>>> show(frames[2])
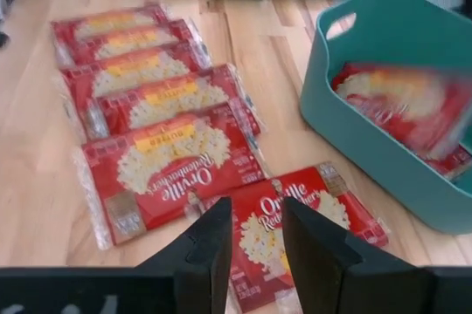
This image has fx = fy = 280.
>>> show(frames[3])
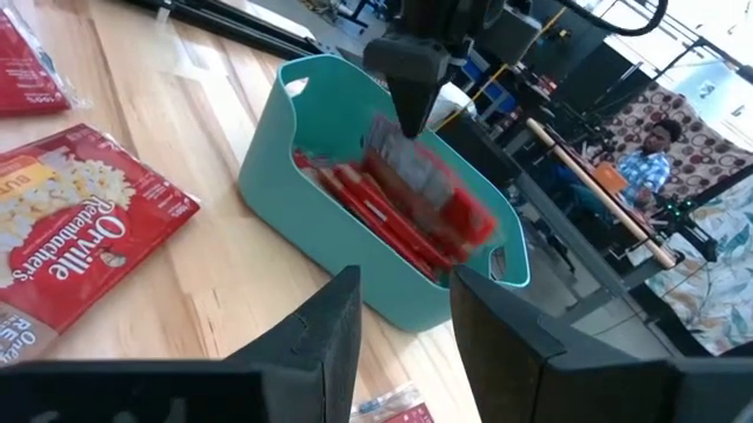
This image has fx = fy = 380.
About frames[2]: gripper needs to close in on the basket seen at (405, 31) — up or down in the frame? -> up
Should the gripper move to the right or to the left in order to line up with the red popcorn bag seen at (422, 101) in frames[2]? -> right
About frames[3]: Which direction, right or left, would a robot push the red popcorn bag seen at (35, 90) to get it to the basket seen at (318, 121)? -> right
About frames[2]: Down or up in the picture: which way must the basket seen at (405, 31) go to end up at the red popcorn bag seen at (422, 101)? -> down
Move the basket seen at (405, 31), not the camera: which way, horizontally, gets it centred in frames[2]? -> left
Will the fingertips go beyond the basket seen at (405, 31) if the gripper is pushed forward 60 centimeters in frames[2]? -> yes
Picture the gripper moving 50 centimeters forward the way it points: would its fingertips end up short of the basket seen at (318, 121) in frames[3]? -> no
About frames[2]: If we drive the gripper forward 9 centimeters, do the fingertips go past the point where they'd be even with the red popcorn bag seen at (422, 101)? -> no
